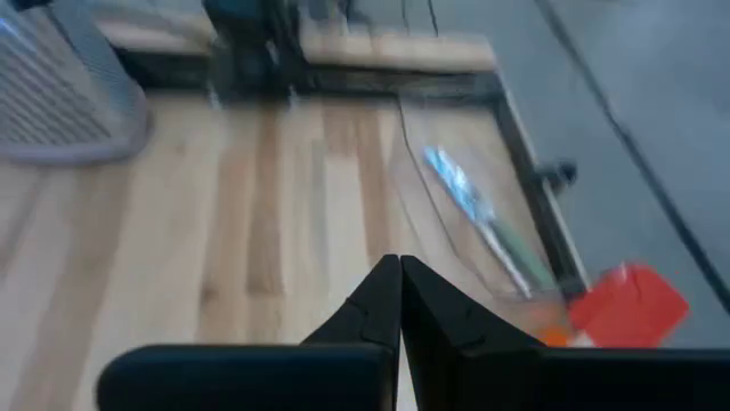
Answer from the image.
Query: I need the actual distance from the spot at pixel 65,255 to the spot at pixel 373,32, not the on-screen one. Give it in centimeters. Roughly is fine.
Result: about 53 cm
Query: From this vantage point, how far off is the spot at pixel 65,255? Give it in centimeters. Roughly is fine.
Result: about 37 cm
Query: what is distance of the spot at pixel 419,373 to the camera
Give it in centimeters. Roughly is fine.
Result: about 8 cm
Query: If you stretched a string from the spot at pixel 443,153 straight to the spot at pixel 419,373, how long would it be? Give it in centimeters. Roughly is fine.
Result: about 45 cm
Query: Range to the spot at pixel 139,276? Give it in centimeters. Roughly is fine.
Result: about 37 cm
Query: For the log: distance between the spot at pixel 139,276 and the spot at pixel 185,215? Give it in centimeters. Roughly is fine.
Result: about 8 cm
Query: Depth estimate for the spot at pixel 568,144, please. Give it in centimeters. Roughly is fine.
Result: about 167 cm
